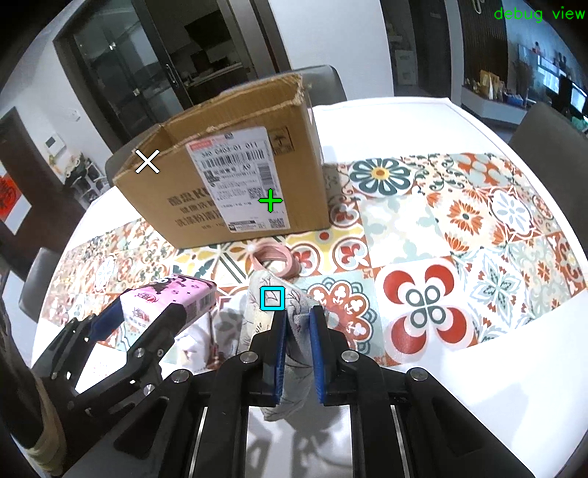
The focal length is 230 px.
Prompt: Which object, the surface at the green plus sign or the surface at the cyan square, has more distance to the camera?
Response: The surface at the green plus sign

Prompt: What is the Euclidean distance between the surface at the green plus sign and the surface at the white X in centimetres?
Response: 13.2cm

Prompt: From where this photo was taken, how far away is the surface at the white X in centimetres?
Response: 17.0cm

